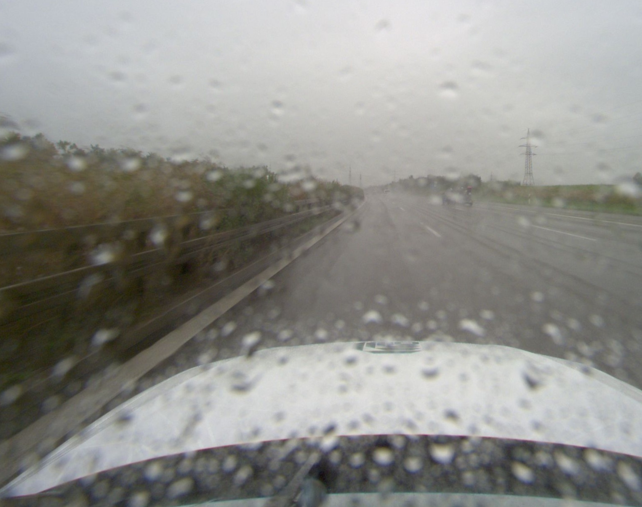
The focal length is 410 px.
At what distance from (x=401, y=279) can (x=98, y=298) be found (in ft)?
14.0

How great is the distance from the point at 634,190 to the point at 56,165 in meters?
33.9

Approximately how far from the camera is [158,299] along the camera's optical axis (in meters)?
6.12

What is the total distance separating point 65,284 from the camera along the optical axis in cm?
455

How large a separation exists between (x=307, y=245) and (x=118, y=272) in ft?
22.4

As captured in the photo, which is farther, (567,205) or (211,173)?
(567,205)

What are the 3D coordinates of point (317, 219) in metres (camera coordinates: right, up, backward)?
(-0.06, 1.55, -17.98)

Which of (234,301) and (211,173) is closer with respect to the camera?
(234,301)

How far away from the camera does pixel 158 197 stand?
22.4 feet

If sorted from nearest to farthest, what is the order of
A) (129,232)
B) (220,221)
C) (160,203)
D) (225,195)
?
(129,232)
(160,203)
(220,221)
(225,195)

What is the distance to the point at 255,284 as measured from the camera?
721 centimetres

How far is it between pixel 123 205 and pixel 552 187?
1741 inches

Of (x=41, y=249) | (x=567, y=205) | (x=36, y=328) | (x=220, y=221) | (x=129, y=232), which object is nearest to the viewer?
(x=41, y=249)

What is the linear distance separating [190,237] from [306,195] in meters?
12.4

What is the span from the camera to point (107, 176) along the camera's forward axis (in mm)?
5742

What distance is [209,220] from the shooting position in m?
8.44

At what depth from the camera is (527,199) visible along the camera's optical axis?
4239 centimetres

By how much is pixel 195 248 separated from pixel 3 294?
11.3 ft

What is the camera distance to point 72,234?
4.82 meters

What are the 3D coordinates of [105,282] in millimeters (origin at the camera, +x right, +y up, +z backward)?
(-2325, -257, -5040)

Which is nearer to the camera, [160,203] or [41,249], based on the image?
[41,249]

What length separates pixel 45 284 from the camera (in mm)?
4280

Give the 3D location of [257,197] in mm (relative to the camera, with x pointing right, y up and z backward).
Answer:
(-1378, 1292, -9493)
